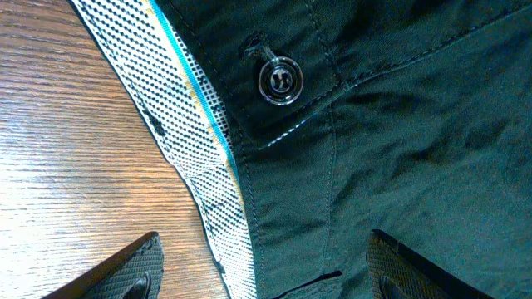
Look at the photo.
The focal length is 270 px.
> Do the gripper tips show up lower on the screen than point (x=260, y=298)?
no
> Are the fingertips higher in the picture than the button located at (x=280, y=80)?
no
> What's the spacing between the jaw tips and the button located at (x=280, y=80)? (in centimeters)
6.1 centimeters
